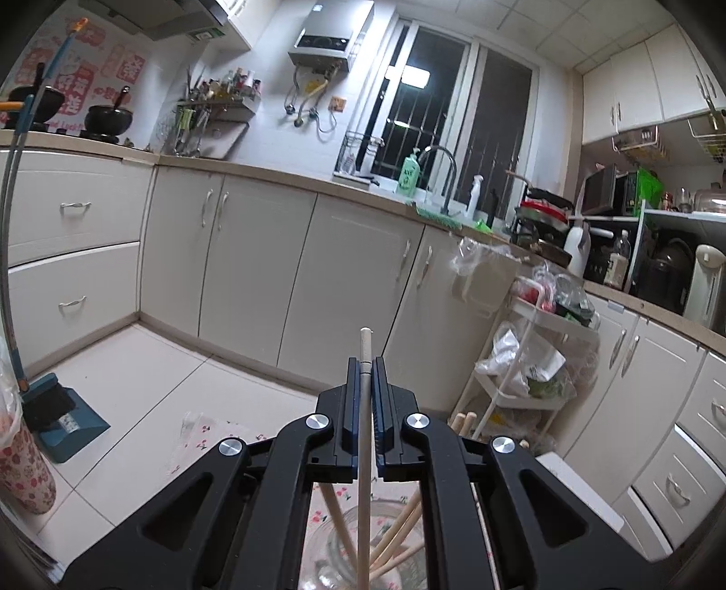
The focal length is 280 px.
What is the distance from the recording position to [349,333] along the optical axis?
3.249ft

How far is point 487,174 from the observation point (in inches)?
56.66

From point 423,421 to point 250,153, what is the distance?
163.8 centimetres

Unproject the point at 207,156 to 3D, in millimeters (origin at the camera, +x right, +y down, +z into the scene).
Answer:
(-833, -752, 1214)

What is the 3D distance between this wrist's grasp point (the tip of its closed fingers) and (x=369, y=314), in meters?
0.84

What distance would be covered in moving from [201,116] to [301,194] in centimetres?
97.5

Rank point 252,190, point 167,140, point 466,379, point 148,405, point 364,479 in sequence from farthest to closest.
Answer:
point 167,140 > point 466,379 > point 252,190 > point 148,405 > point 364,479

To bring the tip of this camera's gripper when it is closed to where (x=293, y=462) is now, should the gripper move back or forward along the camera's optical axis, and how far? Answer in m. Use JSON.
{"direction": "back", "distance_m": 0.066}

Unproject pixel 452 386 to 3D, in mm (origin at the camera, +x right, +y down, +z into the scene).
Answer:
(350, 349, 993)

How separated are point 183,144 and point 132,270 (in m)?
0.77

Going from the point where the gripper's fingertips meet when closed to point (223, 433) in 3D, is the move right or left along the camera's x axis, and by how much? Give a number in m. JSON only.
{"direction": "left", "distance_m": 0.155}

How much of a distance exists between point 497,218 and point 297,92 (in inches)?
54.16

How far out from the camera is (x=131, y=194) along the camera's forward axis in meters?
0.77

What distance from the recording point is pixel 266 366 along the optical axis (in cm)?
105.0

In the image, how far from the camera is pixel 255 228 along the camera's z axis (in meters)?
0.91

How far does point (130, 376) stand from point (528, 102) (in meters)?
2.60

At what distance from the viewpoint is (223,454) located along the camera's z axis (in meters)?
0.06

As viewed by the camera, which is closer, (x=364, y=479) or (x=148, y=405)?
(x=364, y=479)

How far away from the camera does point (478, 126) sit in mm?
1376

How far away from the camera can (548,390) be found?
726 mm

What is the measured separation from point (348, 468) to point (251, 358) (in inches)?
42.89

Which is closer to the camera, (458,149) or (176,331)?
(176,331)

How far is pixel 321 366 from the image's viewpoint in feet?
3.40

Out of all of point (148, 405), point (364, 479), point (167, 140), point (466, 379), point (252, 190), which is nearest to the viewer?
point (364, 479)

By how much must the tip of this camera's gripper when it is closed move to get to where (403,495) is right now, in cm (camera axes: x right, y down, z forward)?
(4.7, 18.8, 12.0)

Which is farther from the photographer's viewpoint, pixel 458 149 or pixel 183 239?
pixel 458 149

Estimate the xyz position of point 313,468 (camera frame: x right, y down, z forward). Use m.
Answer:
(-0.014, 0.049, 0.068)
